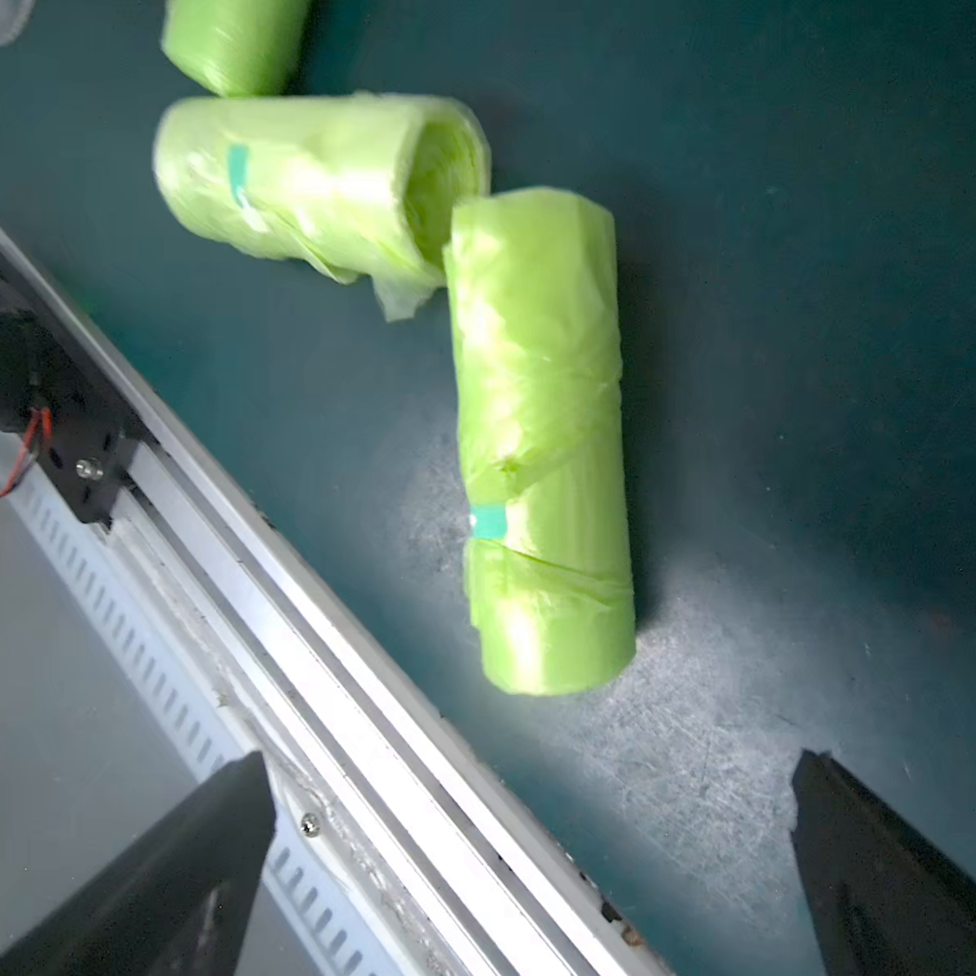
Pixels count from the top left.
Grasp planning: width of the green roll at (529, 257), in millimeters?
Just about 47 mm.

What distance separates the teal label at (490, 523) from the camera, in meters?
Close to 0.160 m.

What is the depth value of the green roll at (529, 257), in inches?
About 6.0 in from the camera.

